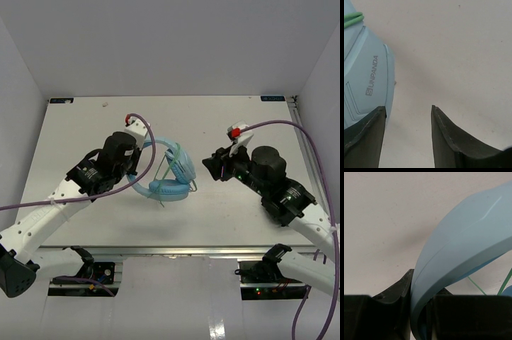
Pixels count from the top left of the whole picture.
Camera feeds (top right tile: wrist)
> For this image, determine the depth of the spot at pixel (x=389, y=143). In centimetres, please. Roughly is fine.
41 cm
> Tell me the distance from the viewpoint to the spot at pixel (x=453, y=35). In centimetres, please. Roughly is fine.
51 cm
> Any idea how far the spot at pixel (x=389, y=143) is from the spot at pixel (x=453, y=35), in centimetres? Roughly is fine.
30 cm
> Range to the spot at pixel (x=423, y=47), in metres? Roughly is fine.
0.50 m
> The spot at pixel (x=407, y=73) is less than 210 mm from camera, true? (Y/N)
N
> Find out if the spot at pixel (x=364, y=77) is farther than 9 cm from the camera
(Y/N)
Y
